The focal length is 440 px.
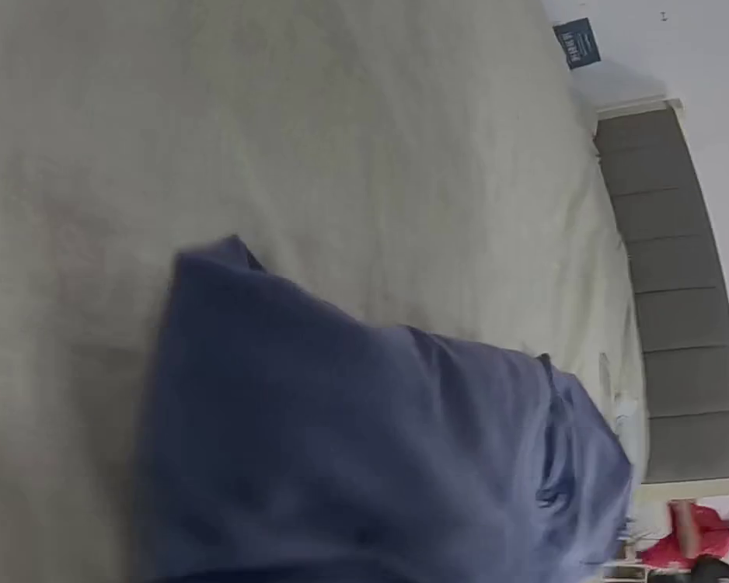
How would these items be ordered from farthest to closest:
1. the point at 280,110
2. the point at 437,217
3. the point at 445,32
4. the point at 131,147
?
the point at 445,32, the point at 437,217, the point at 280,110, the point at 131,147

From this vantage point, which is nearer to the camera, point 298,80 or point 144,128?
point 144,128

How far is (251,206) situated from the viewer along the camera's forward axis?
103 mm

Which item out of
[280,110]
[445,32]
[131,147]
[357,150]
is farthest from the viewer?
[445,32]

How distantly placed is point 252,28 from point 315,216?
0.06 meters

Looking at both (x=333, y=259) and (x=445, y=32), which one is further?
(x=445, y=32)

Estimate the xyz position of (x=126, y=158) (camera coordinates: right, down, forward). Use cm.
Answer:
(-4.8, -2.8, 8.0)

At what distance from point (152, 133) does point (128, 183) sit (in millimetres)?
13

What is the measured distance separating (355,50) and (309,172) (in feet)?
0.20

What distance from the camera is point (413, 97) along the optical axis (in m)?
0.17

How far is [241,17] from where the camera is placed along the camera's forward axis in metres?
0.11

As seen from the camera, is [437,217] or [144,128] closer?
[144,128]

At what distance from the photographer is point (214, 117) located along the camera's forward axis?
0.319 feet

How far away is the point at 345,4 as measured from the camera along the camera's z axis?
0.481ft

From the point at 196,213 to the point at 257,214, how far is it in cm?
1.7

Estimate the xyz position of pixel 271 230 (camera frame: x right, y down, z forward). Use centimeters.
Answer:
(-2.3, -1.5, 10.7)

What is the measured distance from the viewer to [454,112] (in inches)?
8.08

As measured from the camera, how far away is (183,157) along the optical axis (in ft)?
0.30

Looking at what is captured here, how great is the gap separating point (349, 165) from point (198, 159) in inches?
2.10

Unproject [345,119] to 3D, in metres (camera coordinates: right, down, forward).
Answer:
(-0.008, -0.055, 0.137)

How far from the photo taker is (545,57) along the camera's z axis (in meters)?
0.44

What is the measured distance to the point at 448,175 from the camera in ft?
0.61

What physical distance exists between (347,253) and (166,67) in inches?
2.74
